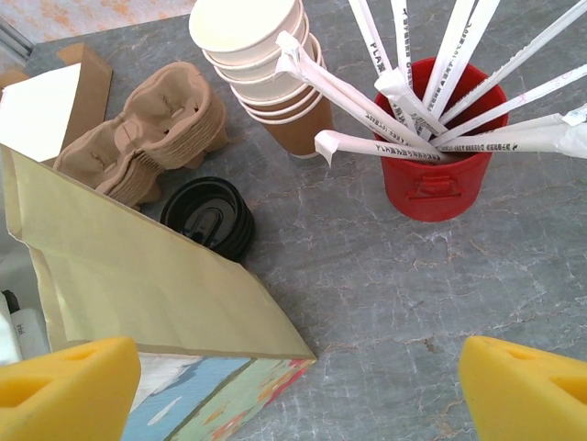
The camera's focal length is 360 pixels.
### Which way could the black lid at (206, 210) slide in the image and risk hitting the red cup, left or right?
Right

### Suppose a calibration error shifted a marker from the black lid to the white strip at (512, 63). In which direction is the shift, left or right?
Right

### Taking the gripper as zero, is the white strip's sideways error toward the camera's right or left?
Right

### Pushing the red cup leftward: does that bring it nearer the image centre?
Yes

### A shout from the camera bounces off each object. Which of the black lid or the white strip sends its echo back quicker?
The white strip

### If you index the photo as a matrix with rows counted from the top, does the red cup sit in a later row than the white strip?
Yes

